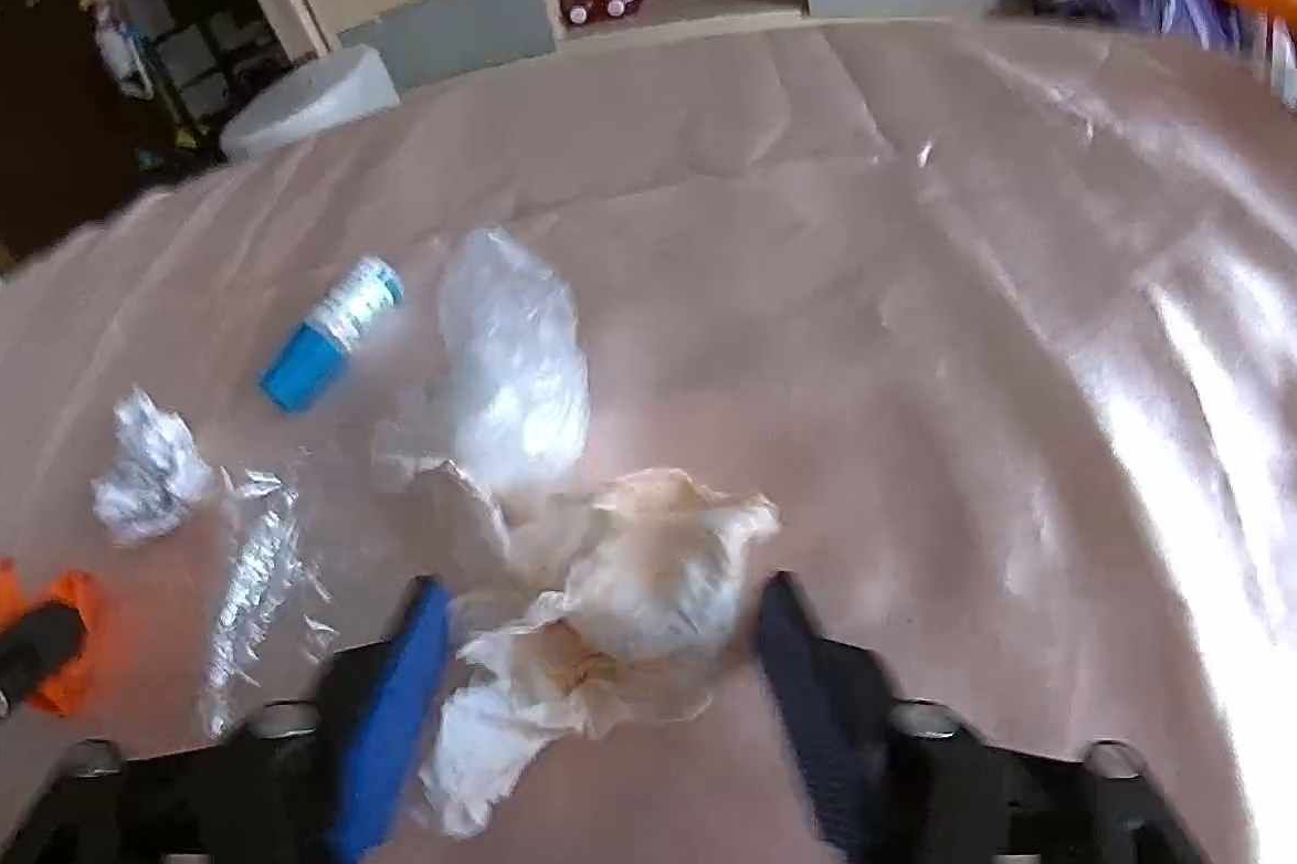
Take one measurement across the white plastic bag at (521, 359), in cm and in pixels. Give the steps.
True size ≈ 2.7 cm
Opposite edges: (448, 366), (583, 354)
Apparent size = sqrt((583 - 448)^2 + (366 - 354)^2) = 136 px
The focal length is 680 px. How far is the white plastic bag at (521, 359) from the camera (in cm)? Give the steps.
Depth = focal length * true size / apparent size = 680 * 2.7 / 136 = 13.5 cm
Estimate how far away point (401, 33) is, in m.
1.19
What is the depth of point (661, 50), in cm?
30.9
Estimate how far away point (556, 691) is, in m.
0.11
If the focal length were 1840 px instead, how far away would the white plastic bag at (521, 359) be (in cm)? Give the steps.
Depth = focal length * true size / apparent size = 1840 * 2.7 / 136 = 36.5 cm
